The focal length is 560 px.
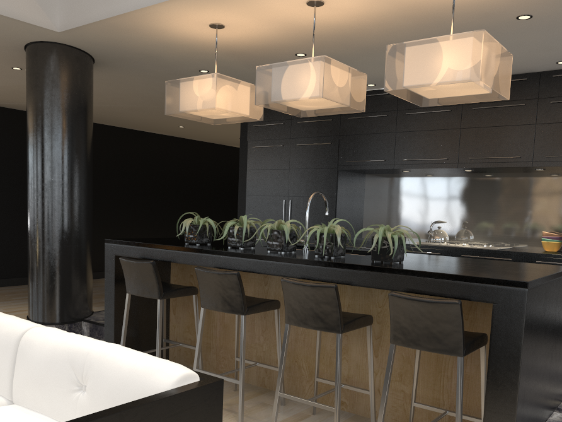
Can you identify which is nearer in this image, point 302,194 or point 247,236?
point 247,236

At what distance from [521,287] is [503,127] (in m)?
3.48

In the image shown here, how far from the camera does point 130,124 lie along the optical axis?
9912mm

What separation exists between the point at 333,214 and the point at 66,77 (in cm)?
326

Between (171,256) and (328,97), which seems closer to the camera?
(328,97)

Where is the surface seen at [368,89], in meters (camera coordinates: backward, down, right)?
(-6.49, -1.36, 0.99)

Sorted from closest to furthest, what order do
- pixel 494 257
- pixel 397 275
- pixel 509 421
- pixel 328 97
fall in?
pixel 509 421
pixel 397 275
pixel 328 97
pixel 494 257

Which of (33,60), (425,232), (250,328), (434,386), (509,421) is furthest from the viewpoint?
(425,232)

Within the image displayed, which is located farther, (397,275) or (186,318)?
(186,318)

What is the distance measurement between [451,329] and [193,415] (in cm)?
139

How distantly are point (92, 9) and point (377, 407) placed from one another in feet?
12.0

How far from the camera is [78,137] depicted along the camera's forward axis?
5.23 meters

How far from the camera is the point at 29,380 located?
7.27 ft

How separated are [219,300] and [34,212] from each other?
2486mm

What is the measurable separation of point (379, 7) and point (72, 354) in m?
3.06

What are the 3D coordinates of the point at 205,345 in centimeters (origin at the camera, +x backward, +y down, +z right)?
(-448, 111, -62)

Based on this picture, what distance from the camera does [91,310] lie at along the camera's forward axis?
18.2ft

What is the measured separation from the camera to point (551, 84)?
5.36 meters

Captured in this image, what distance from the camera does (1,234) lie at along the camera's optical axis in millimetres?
8498

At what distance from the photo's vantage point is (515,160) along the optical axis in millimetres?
5518

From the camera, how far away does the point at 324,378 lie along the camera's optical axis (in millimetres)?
3785

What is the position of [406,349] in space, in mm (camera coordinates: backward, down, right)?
(-3436, 865, 786)

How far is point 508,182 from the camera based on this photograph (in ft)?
20.4
